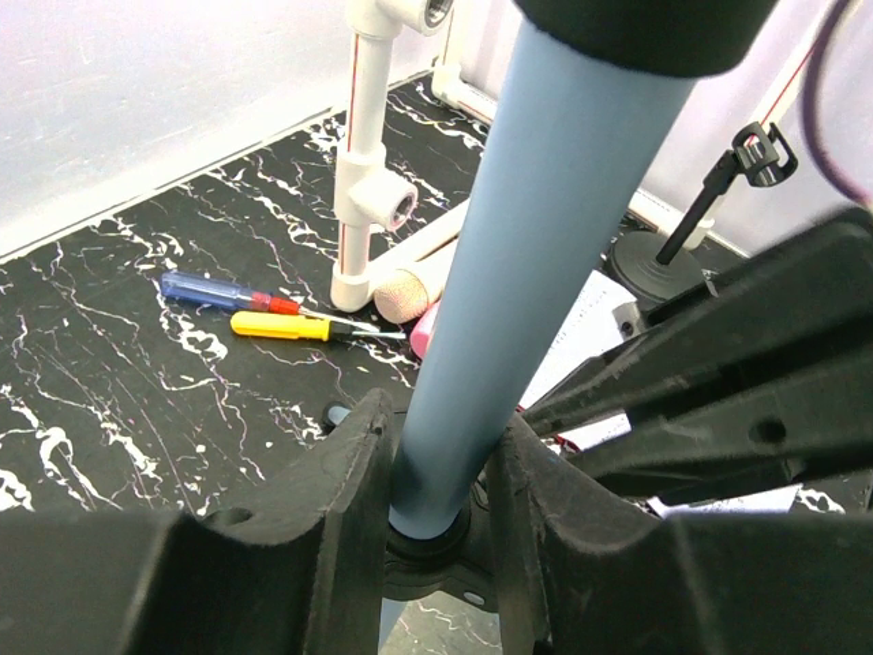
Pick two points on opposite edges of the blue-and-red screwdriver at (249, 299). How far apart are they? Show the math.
Physical size: about 18.6 cm
Endpoints: (161, 281), (375, 326)
Size in the image = sqrt((375 - 161)^2 + (326 - 281)^2) = 219 px
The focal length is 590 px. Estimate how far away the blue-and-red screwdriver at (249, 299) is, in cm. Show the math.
Distance = focal length * physical size / size in the image = 590 * 18.6 / 219 = 50.1 cm
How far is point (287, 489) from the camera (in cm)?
8.5
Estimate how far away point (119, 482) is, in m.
0.408
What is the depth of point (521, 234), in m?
0.074
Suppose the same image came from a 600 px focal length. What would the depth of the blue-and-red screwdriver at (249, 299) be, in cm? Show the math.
Distance = focal length * physical size / size in the image = 600 * 18.6 / 219 = 51.0 cm
